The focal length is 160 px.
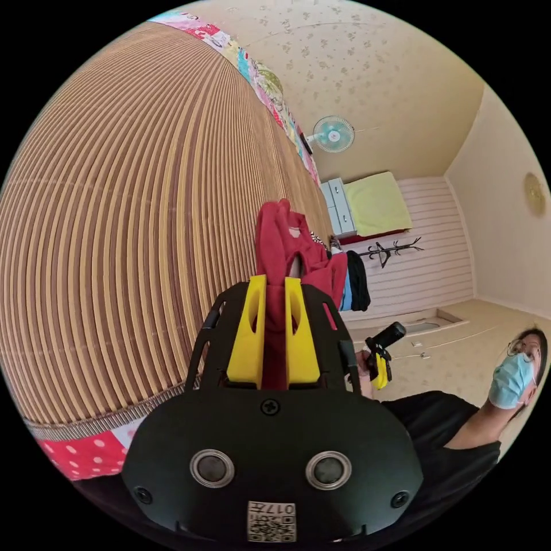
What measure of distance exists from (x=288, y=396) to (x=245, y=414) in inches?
0.66

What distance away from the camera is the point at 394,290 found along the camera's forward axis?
103.21 inches

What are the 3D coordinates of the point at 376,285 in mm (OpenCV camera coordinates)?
(1909, 72, 2784)

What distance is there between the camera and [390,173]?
2026 mm

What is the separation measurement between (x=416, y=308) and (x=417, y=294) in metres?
0.28

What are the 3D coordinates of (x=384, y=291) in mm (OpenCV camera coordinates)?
(2063, 194, 2721)

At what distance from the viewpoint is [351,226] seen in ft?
7.67

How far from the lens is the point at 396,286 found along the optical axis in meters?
2.59

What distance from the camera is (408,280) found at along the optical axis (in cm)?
246.4

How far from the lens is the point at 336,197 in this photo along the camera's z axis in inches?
93.26

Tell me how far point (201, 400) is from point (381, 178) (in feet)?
10.85

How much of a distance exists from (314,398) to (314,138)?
209.2 centimetres

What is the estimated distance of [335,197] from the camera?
7.793ft

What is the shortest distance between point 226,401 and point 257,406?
1.1cm

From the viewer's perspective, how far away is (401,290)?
2545mm

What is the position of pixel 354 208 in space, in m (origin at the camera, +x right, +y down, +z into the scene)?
(1.316, -1.245, 2.394)

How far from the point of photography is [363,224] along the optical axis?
2.40 metres
